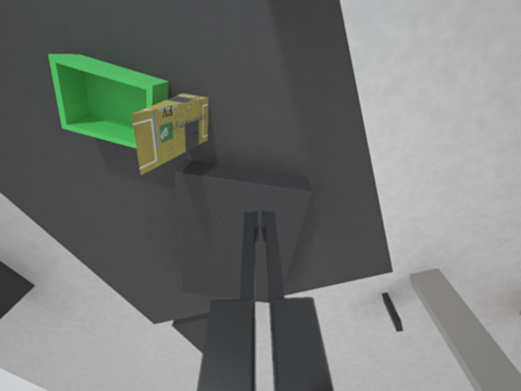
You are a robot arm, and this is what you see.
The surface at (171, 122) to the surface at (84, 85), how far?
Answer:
0.142 meters
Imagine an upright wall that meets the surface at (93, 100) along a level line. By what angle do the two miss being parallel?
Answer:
90°
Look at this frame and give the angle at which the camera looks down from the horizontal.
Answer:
58°
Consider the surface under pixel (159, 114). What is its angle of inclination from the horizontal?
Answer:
75°
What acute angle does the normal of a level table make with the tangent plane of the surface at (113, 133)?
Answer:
1°
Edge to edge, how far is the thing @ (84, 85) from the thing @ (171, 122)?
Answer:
0.017 meters
